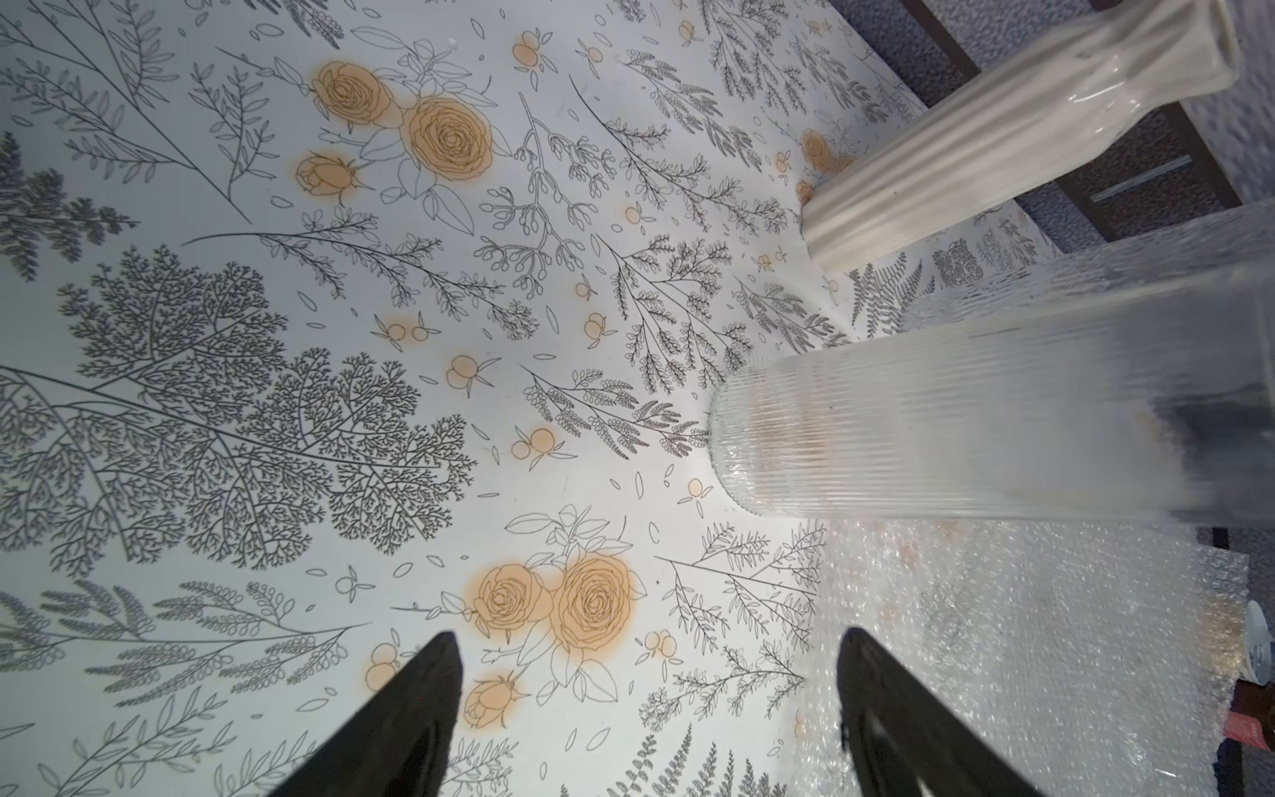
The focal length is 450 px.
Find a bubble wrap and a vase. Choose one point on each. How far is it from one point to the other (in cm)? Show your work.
Bubble wrap: at (1069, 632), depth: about 38.8 cm
Vase: at (1042, 111), depth: about 19.1 cm
Offset across the image: about 36.5 cm
Depth offset = 38.8 - 19.1 = 19.7 cm
Distance = sqrt(offset across the image^2 + depth offset^2) = sqrt(36.5^2 + 19.7^2) = 41.5 cm
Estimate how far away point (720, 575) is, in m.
0.250
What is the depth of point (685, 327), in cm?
26.1
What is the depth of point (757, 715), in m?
0.249
